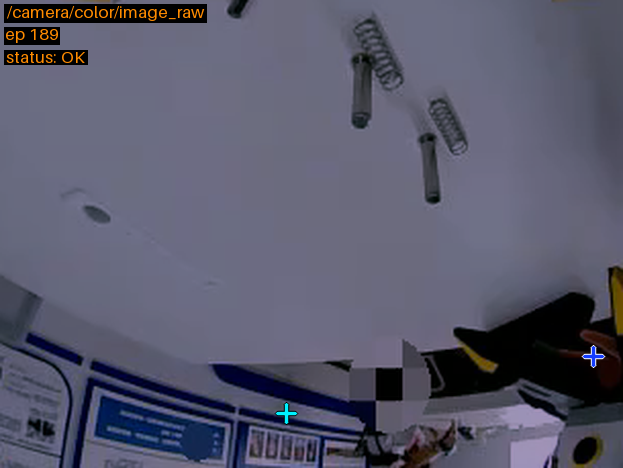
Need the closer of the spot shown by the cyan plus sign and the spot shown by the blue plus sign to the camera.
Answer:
The spot shown by the blue plus sign.
